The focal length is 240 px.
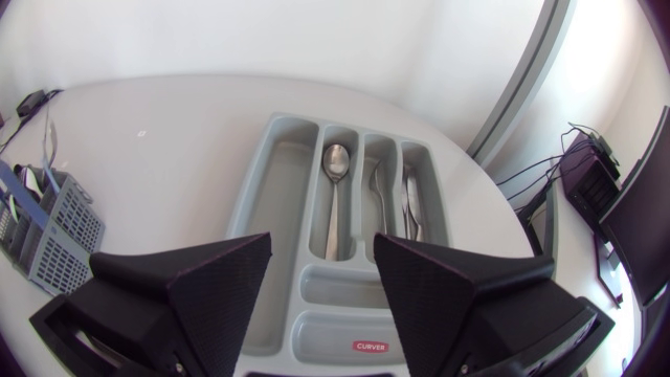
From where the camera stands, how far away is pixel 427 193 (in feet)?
1.20

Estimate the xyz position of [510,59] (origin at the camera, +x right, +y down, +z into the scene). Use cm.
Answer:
(58.4, -37.1, 51.2)

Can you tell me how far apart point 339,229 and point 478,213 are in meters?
0.29

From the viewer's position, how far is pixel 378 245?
110 millimetres

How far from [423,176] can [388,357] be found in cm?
29.1

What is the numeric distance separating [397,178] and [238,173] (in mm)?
251

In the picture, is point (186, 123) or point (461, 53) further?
point (461, 53)

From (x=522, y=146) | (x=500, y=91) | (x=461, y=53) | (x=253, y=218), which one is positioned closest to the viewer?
(x=253, y=218)

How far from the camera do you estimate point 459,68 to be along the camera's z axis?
1.875 ft

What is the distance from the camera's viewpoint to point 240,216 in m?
0.27

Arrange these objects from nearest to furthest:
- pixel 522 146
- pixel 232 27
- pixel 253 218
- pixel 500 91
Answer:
pixel 253 218
pixel 232 27
pixel 500 91
pixel 522 146

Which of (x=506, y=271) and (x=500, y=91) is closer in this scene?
(x=506, y=271)

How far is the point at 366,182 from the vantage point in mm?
386

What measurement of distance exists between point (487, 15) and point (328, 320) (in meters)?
0.78

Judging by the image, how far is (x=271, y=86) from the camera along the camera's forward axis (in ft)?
1.84

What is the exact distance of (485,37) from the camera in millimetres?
480

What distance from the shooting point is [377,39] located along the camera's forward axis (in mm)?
529

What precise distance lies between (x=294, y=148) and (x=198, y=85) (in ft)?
1.16

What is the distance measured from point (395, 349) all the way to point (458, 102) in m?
0.72

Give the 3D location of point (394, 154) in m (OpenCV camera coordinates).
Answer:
(0.113, -0.037, 0.380)

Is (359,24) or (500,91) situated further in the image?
(500,91)

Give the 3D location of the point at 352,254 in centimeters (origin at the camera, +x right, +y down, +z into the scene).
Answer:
(3.0, 8.9, 25.9)

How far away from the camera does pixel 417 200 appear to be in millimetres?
376
